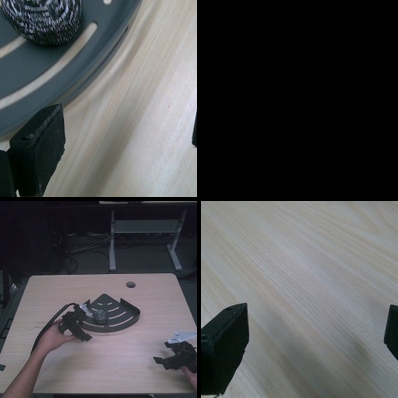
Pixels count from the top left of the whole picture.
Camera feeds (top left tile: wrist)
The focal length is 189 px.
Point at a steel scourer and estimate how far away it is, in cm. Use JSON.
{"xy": [42, 19], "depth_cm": 13.0}
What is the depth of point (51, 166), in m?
0.080
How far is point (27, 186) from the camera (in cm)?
6.8
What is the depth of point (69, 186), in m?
0.154
